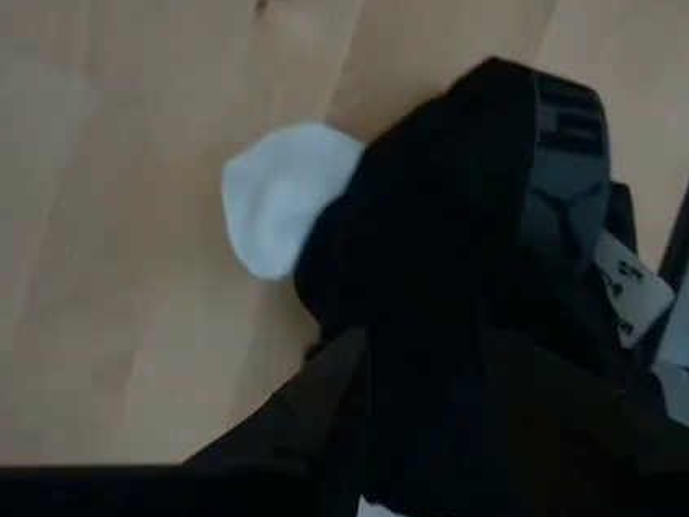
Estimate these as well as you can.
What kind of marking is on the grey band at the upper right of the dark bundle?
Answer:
It has dark block-like shapes and a dark logo-like figure on it.
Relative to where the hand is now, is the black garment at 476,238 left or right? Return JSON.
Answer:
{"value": "right"}
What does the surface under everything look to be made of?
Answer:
It looks like light-coloured wood.
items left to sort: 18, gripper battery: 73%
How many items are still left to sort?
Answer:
18 items
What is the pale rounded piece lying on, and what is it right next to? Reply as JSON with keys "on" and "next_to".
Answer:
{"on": "light wooden surface", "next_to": "black fabric bundle"}
